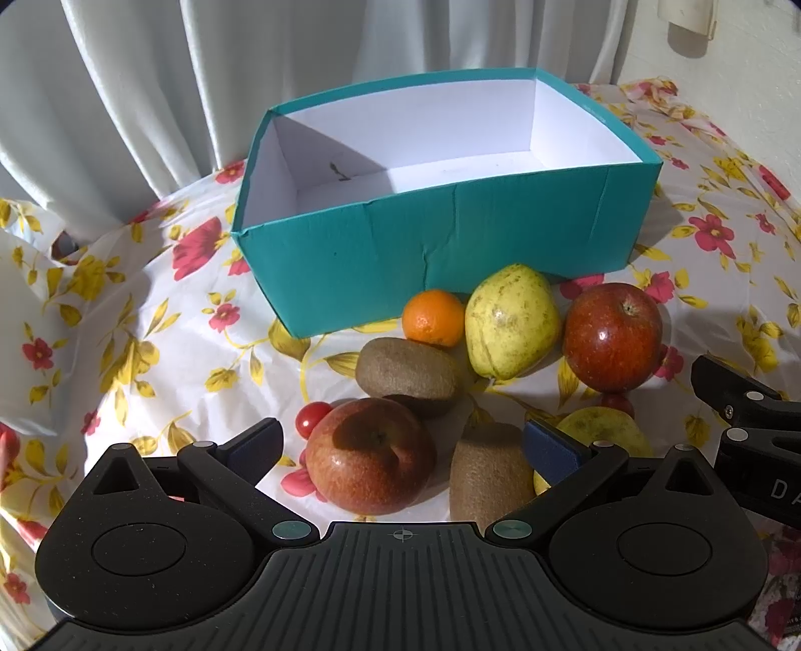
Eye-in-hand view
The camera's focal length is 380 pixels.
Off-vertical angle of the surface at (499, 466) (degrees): 81
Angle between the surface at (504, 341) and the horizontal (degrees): 49
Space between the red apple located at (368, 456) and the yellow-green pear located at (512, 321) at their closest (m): 0.051
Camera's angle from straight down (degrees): 35
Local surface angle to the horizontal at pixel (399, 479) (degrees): 46
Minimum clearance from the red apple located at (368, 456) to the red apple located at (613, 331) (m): 0.098
